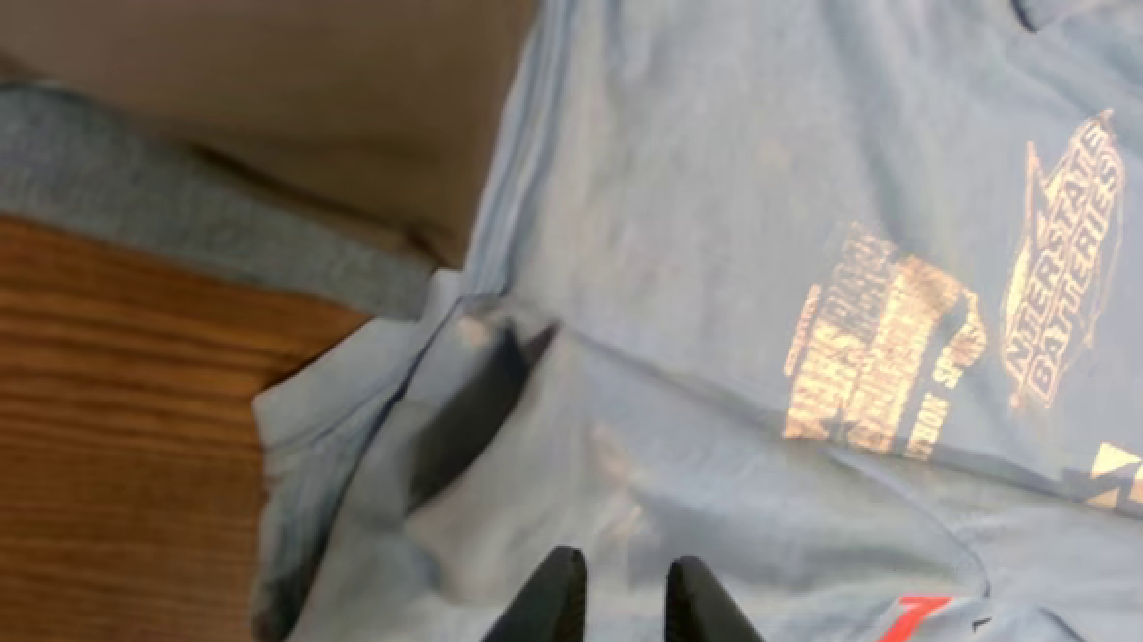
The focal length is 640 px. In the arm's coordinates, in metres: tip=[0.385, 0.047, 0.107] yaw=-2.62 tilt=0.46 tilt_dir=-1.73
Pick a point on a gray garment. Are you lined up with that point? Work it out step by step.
Gray garment: pixel (103, 183)
Spot straight below the gripper: (522, 422)
Error right in the image ≈ -0.097 m
Error up in the image ≈ 0.066 m
Image right, in the arm's axes = (cos(yaw), sin(yaw)) = (cos(-2.62), sin(-2.62)) = (-0.867, -0.498)
Image up, in the arm's axes = (-sin(yaw), cos(yaw)) = (0.498, -0.867)
Move = error right * image right + error up * image up = -0.097 * (-0.867, -0.498) + 0.066 * (0.498, -0.867) = (0.117, -0.009) m
New position = tip + move = (0.385, 0.047) + (0.117, -0.009) = (0.502, 0.038) m
Distance to move = sqrt(0.117^2 + (-0.009)^2) = 0.117 m
Lined up (within 0.02 m)? 0.117 >= 0.02, so no
